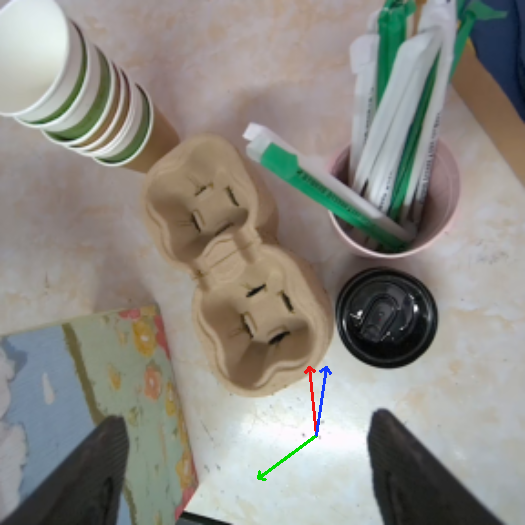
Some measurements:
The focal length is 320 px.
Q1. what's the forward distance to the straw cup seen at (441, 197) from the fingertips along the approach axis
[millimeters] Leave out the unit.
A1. 190

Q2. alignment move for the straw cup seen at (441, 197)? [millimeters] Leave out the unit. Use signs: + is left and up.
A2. -165, +2

